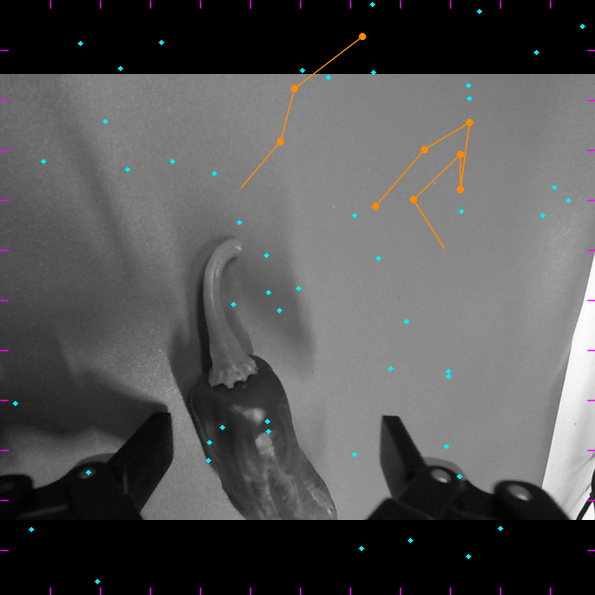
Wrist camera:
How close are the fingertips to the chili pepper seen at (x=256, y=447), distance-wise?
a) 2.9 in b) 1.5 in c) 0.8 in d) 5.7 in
b
